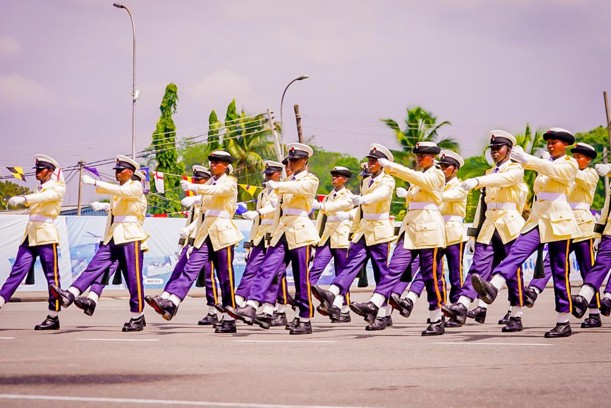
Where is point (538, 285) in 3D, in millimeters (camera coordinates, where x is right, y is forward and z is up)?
(2973, 11619, -1033)

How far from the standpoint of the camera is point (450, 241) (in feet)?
37.6

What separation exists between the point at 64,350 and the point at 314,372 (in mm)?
2675

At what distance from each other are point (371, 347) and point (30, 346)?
3.24m

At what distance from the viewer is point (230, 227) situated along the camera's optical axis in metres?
10.9

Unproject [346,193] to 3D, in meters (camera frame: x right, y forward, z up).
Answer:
(0.58, 12.94, 0.15)

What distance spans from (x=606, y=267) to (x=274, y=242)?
387 cm

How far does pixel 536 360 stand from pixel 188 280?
4451 millimetres

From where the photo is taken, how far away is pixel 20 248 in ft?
36.9

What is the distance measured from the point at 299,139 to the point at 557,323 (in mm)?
28874

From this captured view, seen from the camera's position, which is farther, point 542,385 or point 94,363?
point 94,363

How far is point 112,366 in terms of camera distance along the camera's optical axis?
277 inches

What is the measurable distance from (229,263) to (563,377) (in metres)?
5.21

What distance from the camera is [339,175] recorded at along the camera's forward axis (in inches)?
523

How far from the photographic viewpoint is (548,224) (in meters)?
9.82

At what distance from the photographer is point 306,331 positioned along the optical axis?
10.4 metres

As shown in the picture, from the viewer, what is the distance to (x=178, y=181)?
169ft

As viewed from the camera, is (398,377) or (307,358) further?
(307,358)

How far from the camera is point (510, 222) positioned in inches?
428

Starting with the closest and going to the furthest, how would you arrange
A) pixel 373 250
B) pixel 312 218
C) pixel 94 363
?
pixel 94 363
pixel 373 250
pixel 312 218

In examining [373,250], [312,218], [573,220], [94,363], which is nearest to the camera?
[94,363]

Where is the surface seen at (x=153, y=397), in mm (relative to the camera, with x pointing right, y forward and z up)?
(-915, 5485, -1162)
